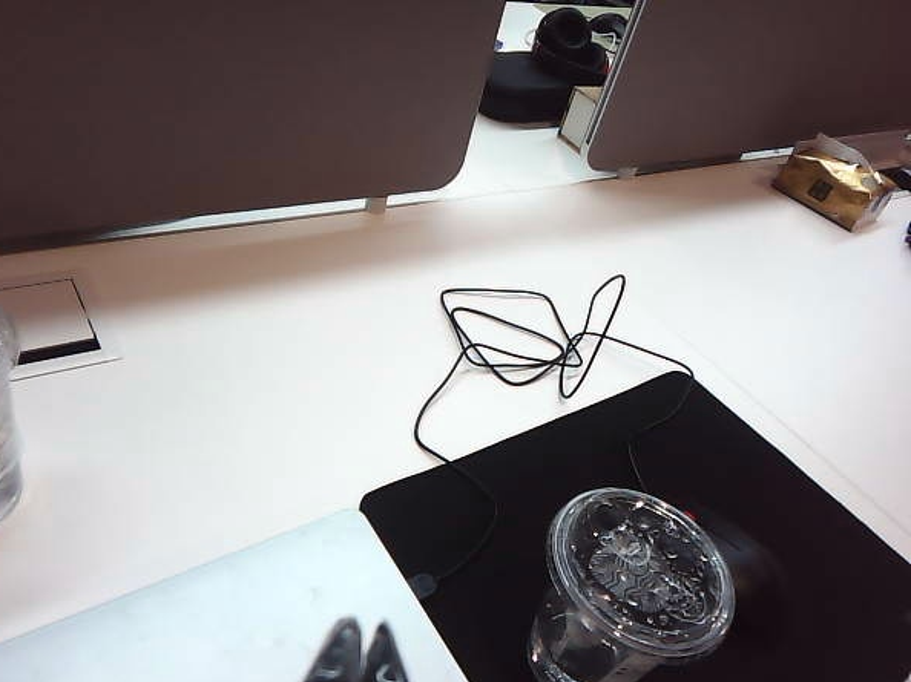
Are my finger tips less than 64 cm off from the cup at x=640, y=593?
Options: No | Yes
Yes

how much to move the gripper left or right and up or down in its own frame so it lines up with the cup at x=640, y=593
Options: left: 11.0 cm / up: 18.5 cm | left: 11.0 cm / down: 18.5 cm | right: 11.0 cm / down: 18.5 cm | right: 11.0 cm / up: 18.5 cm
right: 11.0 cm / down: 18.5 cm

